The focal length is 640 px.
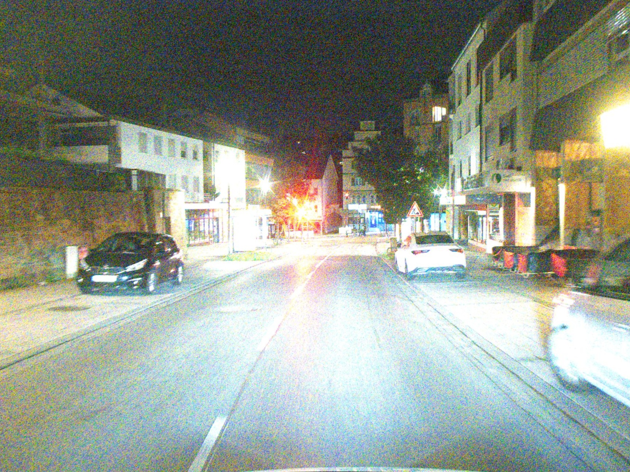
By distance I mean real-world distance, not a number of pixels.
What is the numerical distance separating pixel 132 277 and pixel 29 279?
4226 millimetres

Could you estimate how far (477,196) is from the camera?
30.0 meters

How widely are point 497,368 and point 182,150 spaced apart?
5275 centimetres

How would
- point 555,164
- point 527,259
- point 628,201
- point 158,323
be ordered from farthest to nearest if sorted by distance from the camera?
point 555,164
point 527,259
point 628,201
point 158,323

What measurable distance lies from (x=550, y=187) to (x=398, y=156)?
10.5 meters

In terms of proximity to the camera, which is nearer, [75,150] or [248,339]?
[248,339]

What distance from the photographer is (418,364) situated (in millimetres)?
7675

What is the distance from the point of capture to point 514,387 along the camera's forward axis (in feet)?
21.6

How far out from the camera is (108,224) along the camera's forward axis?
78.7 ft

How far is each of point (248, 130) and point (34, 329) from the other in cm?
6964

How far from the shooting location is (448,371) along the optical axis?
286 inches

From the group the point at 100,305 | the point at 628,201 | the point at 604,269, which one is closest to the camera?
the point at 604,269

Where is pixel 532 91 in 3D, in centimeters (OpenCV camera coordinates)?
(870, -550, 2509)

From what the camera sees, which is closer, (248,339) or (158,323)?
(248,339)

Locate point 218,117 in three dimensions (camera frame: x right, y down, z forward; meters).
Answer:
(-11.20, -13.11, 74.39)

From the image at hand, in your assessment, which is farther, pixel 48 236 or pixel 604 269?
pixel 48 236

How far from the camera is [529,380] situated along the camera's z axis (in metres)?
6.77

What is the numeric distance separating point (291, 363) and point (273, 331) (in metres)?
2.39

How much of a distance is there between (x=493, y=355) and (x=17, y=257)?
13.5 m

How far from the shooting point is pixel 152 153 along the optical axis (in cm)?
5224

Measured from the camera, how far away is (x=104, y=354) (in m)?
8.49

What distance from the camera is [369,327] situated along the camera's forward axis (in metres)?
10.5

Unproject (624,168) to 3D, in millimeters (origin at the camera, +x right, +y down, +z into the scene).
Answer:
(8472, -1766, 17124)
